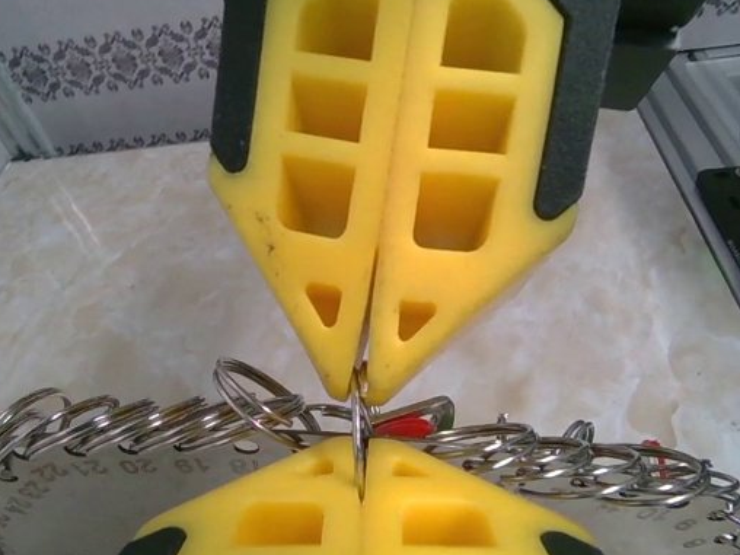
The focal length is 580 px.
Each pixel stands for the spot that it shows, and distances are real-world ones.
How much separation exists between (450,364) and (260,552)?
328 millimetres

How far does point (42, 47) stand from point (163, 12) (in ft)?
0.54

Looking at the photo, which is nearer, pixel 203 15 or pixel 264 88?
pixel 264 88

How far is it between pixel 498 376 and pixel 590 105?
0.31m

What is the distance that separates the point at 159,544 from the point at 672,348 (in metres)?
0.37

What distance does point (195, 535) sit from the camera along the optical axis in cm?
6.4

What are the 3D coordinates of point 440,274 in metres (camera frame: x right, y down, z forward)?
(0.009, 0.000, 0.077)

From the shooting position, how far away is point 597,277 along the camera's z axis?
413 millimetres

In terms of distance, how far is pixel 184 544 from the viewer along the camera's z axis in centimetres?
6.2

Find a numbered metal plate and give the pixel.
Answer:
(79, 466)

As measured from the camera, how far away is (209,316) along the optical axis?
447mm

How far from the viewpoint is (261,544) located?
0.07 m

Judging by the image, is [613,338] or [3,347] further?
[3,347]

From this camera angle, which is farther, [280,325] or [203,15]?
[203,15]

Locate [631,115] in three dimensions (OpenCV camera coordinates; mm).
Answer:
(250, -154, 544)

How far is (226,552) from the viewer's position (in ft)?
0.20

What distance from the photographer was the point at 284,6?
76 millimetres

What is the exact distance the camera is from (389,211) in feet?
0.25
